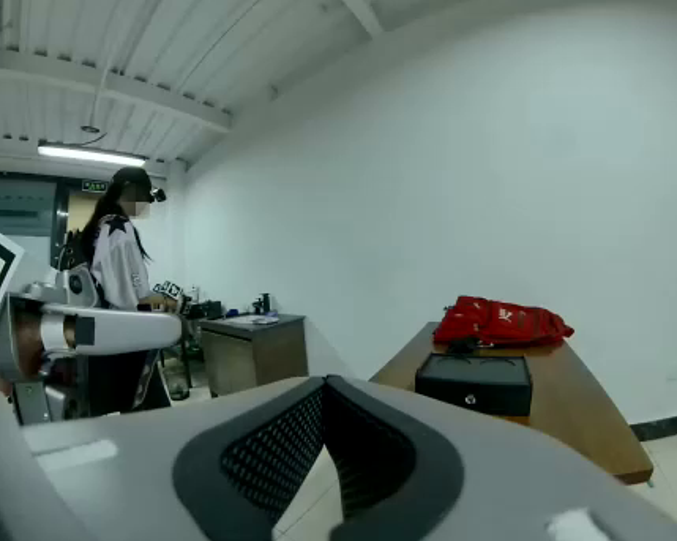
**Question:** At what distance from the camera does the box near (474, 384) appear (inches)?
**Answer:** It's roughly 16.4 in from the lens.

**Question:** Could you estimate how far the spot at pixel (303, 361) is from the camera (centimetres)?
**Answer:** The spot at pixel (303, 361) sits about 171.0 cm away.

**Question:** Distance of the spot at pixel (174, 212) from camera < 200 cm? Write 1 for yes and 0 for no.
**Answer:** 0

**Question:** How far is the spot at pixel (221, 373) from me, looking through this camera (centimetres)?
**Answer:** It's 163.1 cm away.

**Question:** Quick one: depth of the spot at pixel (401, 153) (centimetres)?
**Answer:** About 126.6 cm.

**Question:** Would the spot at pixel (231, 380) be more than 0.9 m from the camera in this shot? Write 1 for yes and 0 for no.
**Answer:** 1

